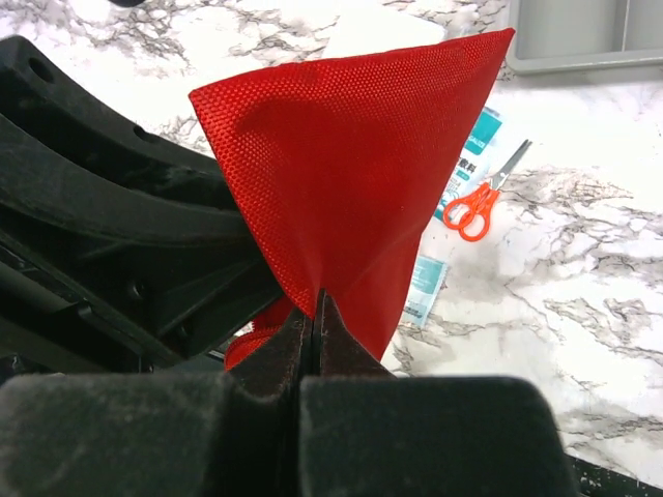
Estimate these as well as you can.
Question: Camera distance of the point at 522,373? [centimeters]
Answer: about 33 centimeters

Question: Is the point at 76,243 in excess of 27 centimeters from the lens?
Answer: no

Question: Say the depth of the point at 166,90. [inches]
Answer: about 18 inches

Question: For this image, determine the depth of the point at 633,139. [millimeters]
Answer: about 293 millimeters

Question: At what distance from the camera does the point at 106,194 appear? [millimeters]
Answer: about 109 millimeters

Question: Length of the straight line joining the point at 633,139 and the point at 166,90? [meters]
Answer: about 0.46 meters

